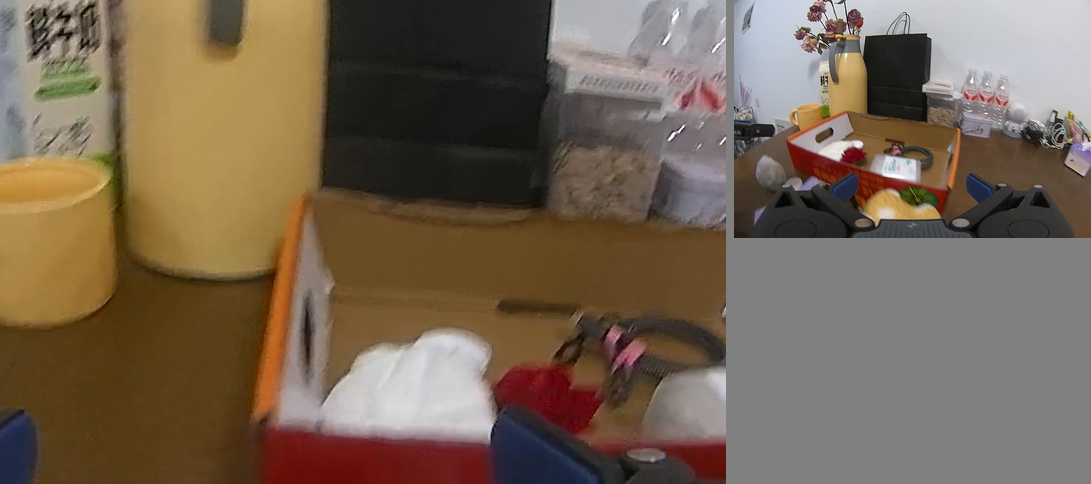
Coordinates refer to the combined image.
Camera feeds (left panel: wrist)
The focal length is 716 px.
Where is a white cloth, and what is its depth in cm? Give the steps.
Location: (414, 389)
Opposite edges: (340, 380), (489, 387)
Span in pixels = sqrt((489 - 340)**2 + (387 - 380)**2) = 149 px
Actual span ~ 7.3 cm
Depth = focal length * actual span / span in pixels = 716 * 7.3 / 149 = 35.1 cm
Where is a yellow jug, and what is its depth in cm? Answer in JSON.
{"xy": [226, 96], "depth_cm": 43.1}
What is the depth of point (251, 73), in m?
0.428
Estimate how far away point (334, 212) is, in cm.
43.4
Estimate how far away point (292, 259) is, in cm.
34.2
